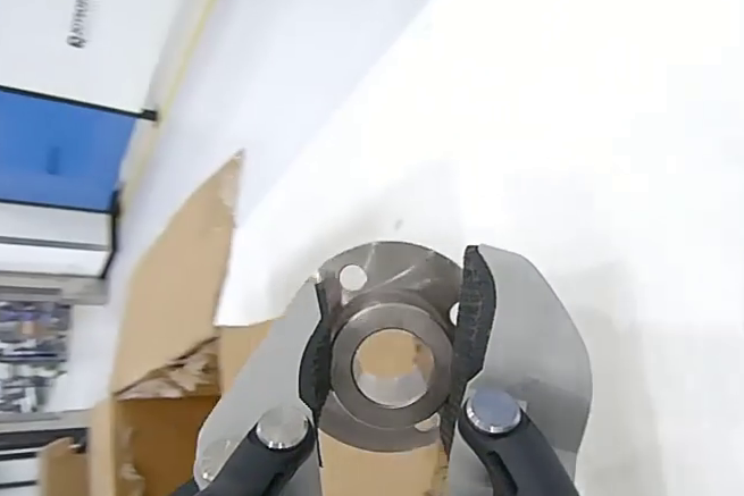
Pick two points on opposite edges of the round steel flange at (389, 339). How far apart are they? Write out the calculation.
Actual size ≈ 4.8 cm
Opposite edges: (389, 242), (389, 451)
Size in the image = 451 - 242 = 209 px
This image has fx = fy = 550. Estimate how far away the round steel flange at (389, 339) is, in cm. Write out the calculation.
Depth = focal length · actual size / size in the image = 550 · 4.8 / 209 = 12.6 cm
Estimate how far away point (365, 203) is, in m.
0.499
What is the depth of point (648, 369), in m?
0.271
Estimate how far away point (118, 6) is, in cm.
296.0
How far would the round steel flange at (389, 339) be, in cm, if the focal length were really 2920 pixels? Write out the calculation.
Depth = focal length · actual size / size in the image = 2920 · 4.8 / 209 = 67.1 cm
